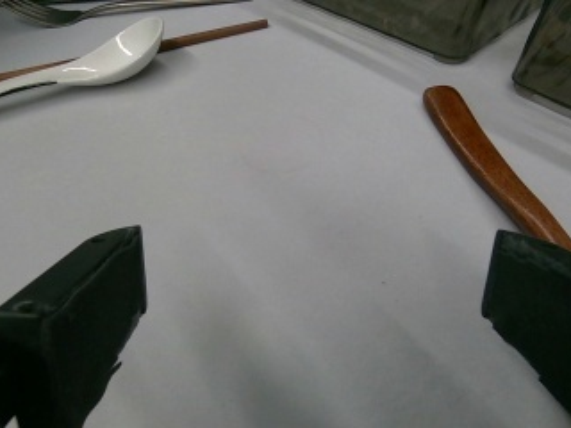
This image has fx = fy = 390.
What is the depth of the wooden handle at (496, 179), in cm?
14.9
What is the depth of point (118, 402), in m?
0.118
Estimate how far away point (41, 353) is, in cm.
5.5
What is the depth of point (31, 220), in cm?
16.8
